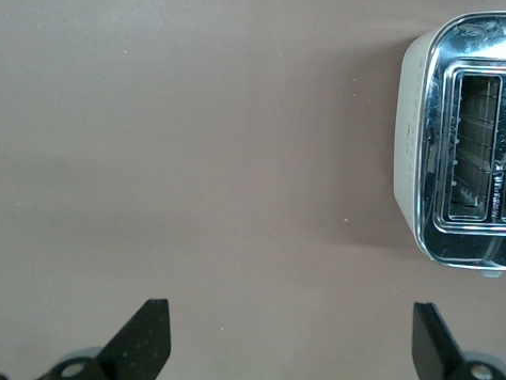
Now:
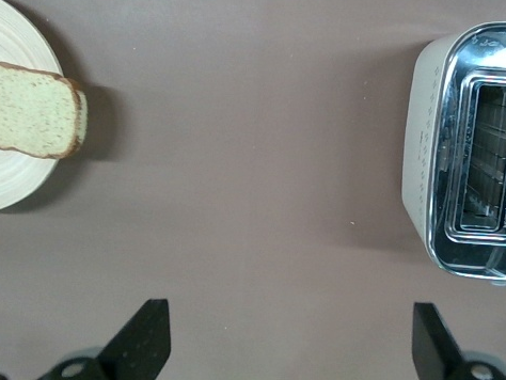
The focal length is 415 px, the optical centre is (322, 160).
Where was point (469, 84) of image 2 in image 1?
[452, 75]
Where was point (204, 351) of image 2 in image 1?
[201, 353]
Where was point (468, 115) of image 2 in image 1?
[451, 105]
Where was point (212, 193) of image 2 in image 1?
[206, 194]
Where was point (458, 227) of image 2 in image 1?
[446, 218]
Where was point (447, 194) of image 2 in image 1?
[434, 185]
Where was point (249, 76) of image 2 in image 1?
[239, 76]
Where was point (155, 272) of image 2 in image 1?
[151, 274]
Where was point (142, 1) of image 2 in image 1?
[132, 5]
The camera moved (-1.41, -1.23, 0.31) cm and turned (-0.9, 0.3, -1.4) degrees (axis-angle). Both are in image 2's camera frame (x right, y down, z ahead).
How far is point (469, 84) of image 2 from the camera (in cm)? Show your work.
In image 1: (452, 75)
Lens distortion: small
Without the rotation = (452, 75) rotated by (0.9, -0.3, 1.4) degrees = (452, 72)
Disparity in x = 452 - 469 = -17 px
Pixels from centre = 452 - 322 = 130 px
Depth = (focal length · move right - pixels from centre · move ahead) / disparity = (415 · (-1.41) - 130 · 0.31) / (-17) = (-585.15 - 40.3) / (-17) = -625.45 / (-17) = 36.8 cm
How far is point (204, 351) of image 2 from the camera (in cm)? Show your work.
In image 1: (201, 353)
Lens distortion: small
Without the rotation = (201, 353) rotated by (0.9, -0.3, 1.4) degrees = (195, 342)
Disparity in x = 195 - 204 = -9 px, too small to triangulate
Depth by eye ≈ 64.0 cm
